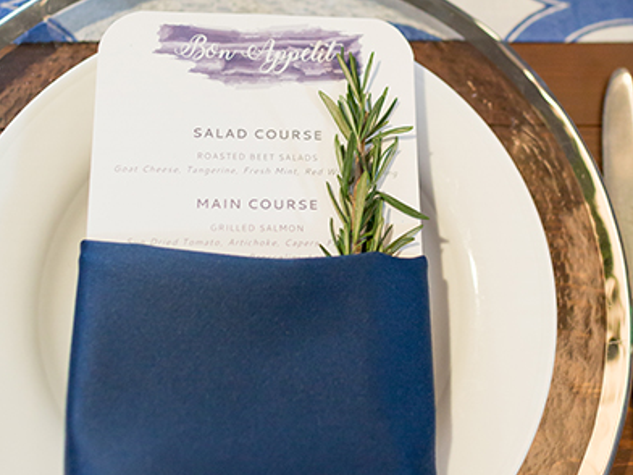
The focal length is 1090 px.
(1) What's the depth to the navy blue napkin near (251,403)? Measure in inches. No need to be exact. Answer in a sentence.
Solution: The navy blue napkin near (251,403) lies at roughly 15 inches from the camera.
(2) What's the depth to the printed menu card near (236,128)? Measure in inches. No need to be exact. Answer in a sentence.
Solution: The printed menu card near (236,128) lies at roughly 17 inches from the camera.
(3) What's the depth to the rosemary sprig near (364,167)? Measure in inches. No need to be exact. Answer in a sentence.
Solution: The rosemary sprig near (364,167) lies at roughly 16 inches from the camera.
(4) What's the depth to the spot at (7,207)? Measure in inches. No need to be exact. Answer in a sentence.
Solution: The spot at (7,207) lies at roughly 16 inches from the camera.
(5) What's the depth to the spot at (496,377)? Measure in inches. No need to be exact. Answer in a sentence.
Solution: The spot at (496,377) lies at roughly 16 inches from the camera.
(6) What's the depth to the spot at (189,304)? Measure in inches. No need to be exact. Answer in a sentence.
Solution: The spot at (189,304) lies at roughly 15 inches from the camera.
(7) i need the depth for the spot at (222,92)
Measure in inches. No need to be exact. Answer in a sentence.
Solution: The range from the camera to the spot at (222,92) is 17 inches.
